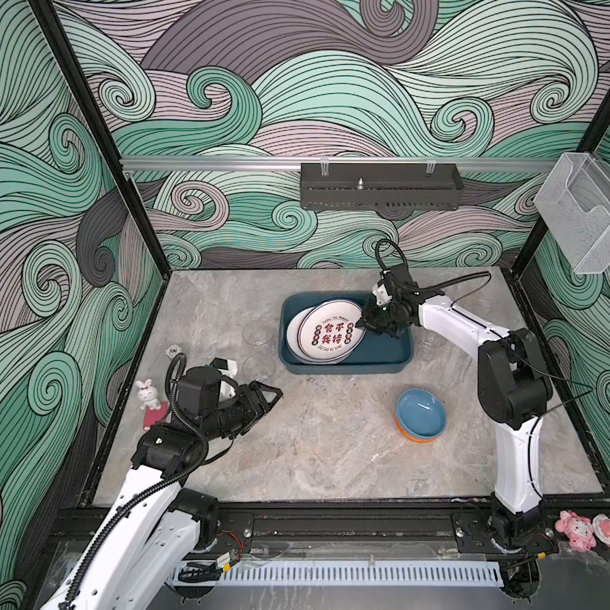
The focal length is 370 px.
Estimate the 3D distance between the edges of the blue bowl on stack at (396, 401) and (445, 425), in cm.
12.0
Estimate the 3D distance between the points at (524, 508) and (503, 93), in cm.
88.0
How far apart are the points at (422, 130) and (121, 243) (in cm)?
86.3
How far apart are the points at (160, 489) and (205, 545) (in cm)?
30.7
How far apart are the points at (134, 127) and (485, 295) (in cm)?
111.1
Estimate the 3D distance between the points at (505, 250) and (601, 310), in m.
0.390
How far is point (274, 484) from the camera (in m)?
0.812
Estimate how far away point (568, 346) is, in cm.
104.2
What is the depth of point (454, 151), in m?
0.980
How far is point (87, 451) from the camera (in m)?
0.874
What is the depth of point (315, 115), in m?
0.916
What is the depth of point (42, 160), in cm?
74.4
